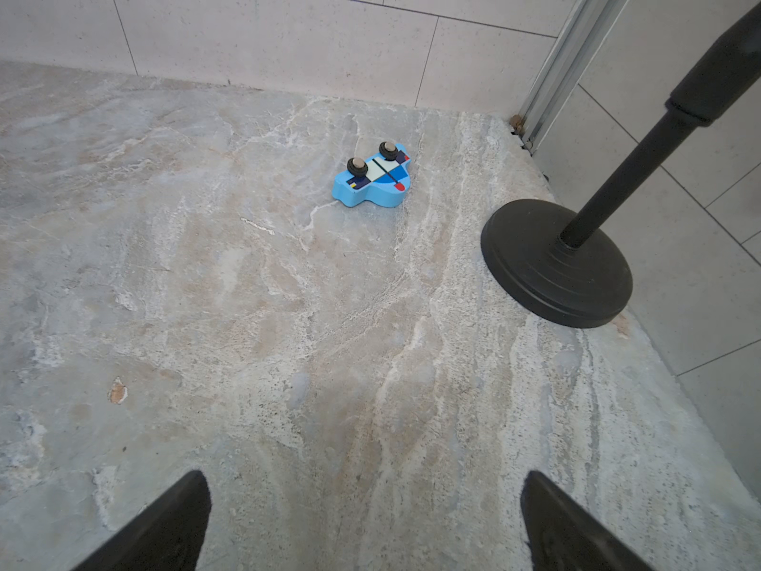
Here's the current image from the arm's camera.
Tell me the up/down offset of the blue toy car at column 375, row 179 relative to the end effector's line of sight in the wrist image.
A) 6cm up B) 6cm down
A) 6cm up
What forward advance puts the fingertips level with the blue toy car at column 375, row 179?
A) 21cm B) 38cm C) 11cm
A) 21cm
How far do I need to slide sideways to line up with the blue toy car at column 375, row 179? Roughly is fine.
1cm to the right
